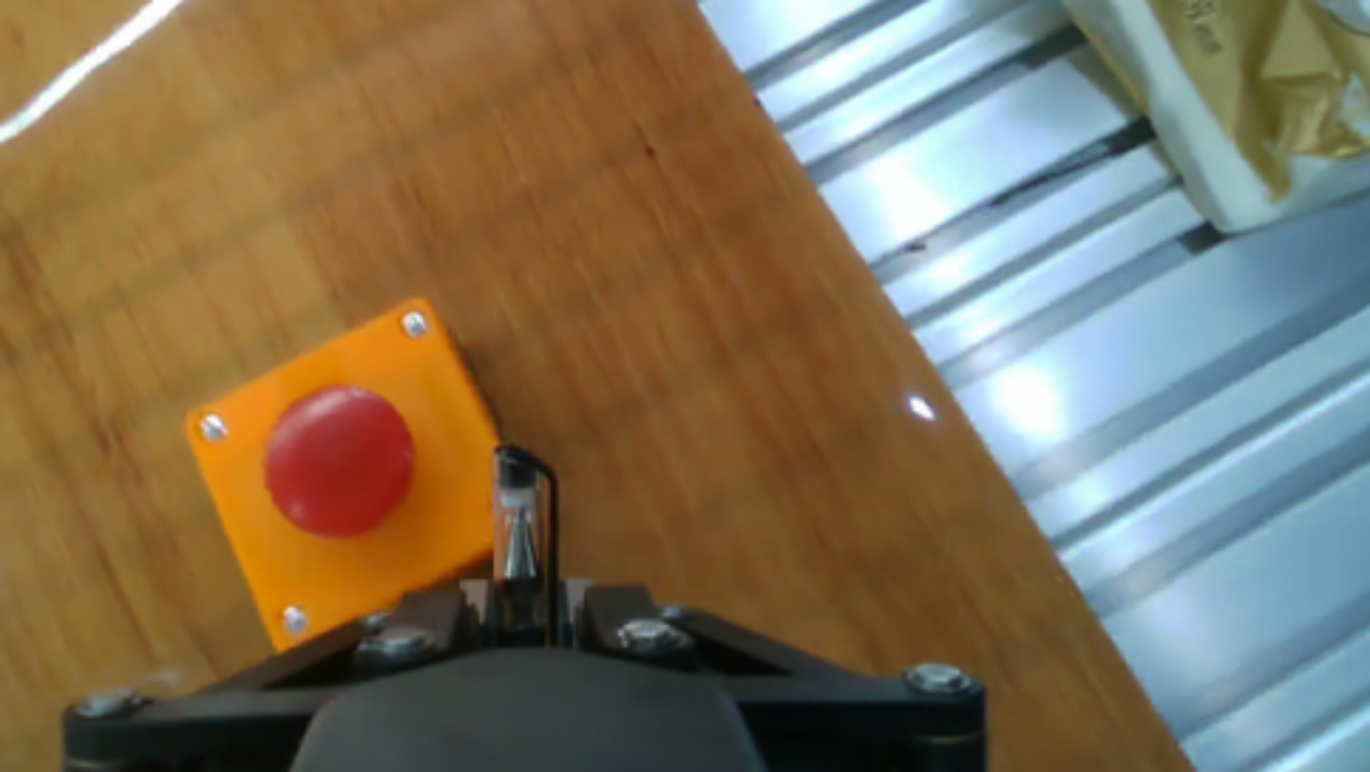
<question>I'm curious how wide the red button is. [centimeters] Reply in plain English.</question>
<answer>The red button: about 4 centimetres.</answer>
